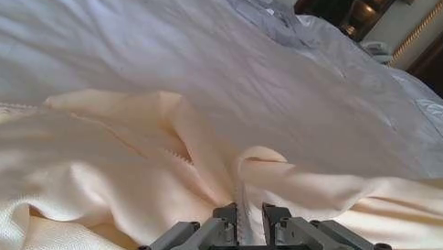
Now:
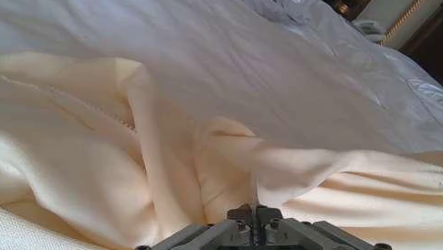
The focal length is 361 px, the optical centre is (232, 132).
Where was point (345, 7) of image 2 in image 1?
[352, 29]
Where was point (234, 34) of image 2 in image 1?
[252, 61]
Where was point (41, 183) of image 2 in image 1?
[121, 210]
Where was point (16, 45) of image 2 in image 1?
[69, 80]
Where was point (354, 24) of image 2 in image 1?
[362, 45]
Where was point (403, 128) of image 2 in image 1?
[415, 150]
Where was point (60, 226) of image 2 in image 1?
[132, 247]
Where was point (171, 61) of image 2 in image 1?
[199, 90]
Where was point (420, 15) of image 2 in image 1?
[426, 36]
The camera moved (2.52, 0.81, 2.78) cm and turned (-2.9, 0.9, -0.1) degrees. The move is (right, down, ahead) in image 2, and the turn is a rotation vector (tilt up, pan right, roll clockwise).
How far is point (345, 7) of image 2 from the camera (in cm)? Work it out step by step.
Match in image 1: (352, 29)
Lens distortion: small
Corrected for the turn = (352, 29) rotated by (2.9, -0.9, 0.1) degrees = (348, 10)
Shift in x = 348 - 345 = 3 px, too small to triangulate
Estimated depth ≈ 250.6 cm
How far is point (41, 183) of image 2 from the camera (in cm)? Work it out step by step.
Match in image 1: (121, 210)
Lens distortion: small
Corrected for the turn = (121, 210) rotated by (2.9, -0.9, 0.1) degrees = (116, 191)
Shift in x = 116 - 41 = 75 px
Pixels from centre = 116 - 232 = -116 px
Depth = (focal length · move right - pixels from centre · move ahead) / shift = (361 · 2.52 - (-116) · 2.78) / 75 = (909.72 - (-322.48)) / 75 = 1232.2 / 75 = 16.4 cm
